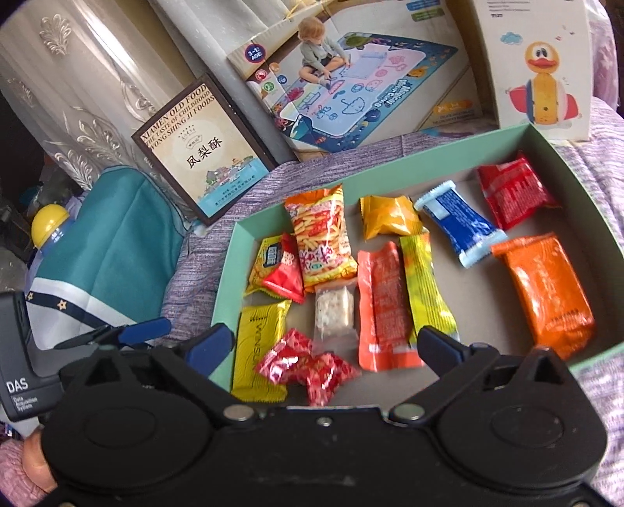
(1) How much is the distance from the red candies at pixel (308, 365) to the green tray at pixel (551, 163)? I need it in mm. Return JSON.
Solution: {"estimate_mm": 302}
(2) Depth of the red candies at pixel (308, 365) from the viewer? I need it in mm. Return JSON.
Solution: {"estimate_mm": 242}
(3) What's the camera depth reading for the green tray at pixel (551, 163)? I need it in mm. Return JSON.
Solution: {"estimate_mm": 206}
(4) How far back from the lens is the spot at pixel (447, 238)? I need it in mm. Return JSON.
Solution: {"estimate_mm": 268}
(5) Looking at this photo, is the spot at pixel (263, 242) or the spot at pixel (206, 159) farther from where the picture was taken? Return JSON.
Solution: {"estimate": "spot at pixel (206, 159)"}
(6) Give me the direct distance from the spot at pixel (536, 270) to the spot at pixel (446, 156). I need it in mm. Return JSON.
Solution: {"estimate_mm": 150}
